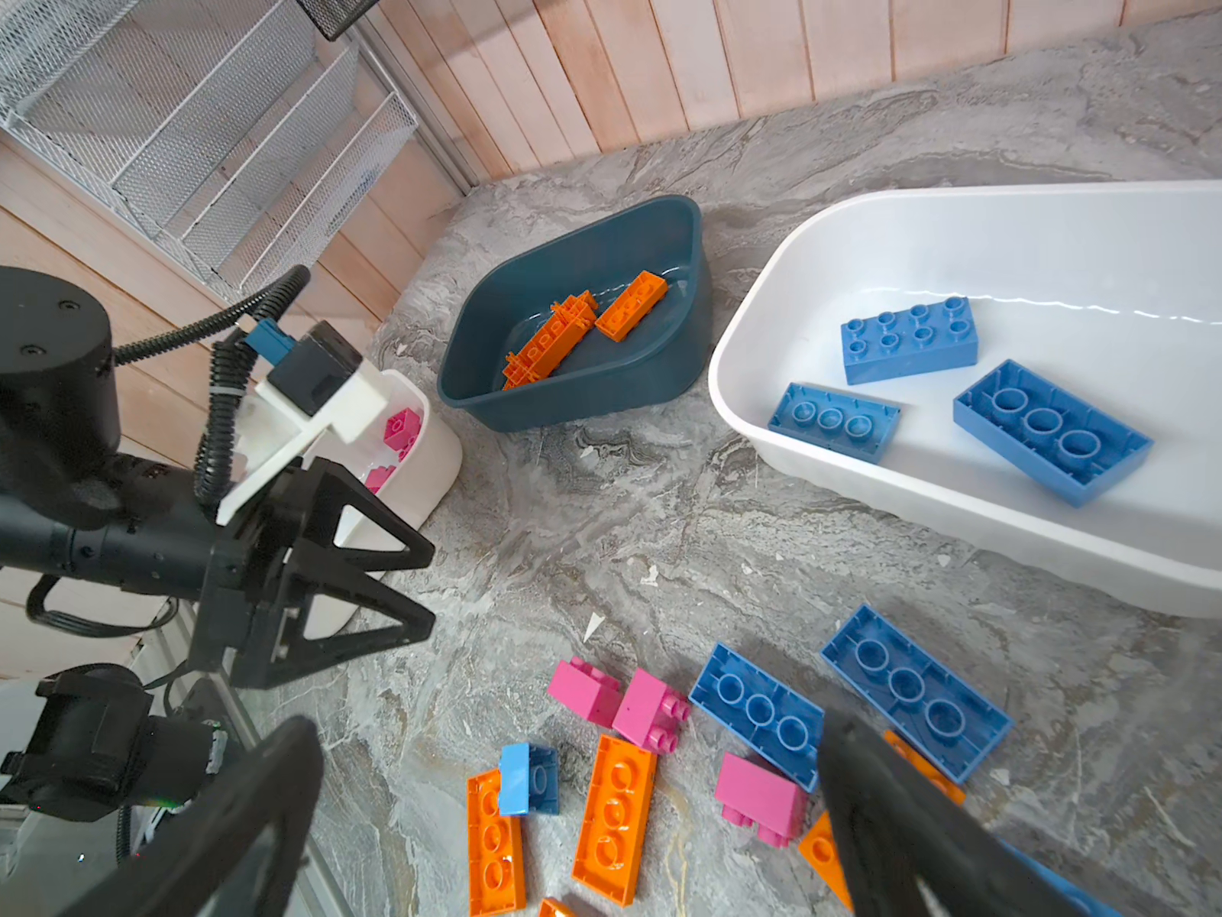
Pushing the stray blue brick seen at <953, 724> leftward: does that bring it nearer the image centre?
yes

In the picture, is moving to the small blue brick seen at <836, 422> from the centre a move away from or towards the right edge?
towards

